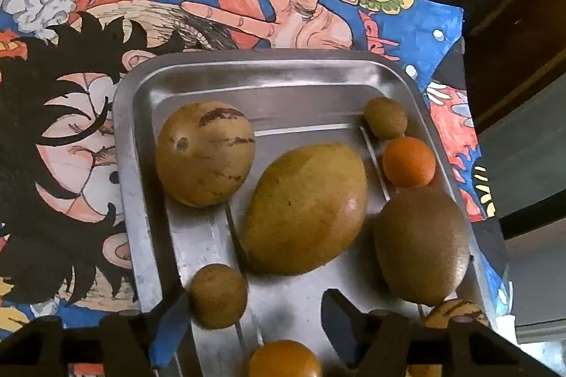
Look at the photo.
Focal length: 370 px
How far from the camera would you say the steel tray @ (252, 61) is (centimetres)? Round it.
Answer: 21 cm
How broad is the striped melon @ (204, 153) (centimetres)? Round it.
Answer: 5 cm
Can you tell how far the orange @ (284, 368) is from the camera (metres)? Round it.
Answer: 0.14 m
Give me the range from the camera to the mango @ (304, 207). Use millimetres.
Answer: 153 mm
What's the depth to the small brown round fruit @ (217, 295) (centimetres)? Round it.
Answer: 15 cm
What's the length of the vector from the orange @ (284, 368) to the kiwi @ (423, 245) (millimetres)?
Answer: 88 mm
